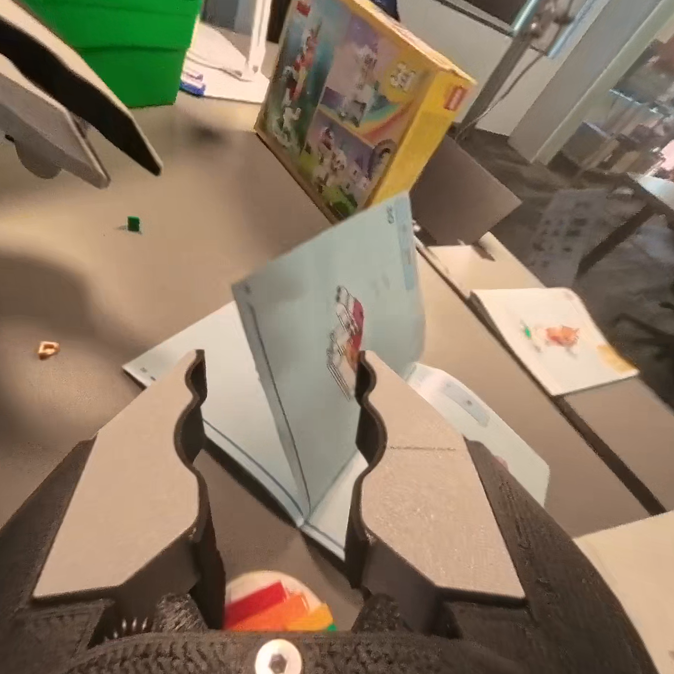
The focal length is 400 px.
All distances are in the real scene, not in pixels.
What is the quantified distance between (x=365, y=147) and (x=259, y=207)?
102 millimetres

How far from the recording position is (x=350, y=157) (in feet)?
1.247

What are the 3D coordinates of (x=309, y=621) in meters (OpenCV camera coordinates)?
(-0.012, 0.120, 0.152)

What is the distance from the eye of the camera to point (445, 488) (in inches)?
3.16

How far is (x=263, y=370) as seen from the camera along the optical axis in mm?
150

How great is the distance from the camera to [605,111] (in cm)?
503.0

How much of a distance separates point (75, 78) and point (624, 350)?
3.118 metres

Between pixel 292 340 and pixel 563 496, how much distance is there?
0.246 m

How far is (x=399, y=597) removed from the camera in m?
0.065

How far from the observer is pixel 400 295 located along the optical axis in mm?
255

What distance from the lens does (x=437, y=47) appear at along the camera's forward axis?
144.96 inches

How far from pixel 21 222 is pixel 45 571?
0.860 ft

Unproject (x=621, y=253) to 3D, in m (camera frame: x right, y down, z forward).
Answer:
(2.420, -0.670, 4.008)

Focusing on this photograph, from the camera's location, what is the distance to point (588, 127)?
5063 mm

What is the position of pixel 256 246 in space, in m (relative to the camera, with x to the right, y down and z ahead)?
(-0.069, -0.071, 0.331)

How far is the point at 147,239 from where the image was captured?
27.9 centimetres
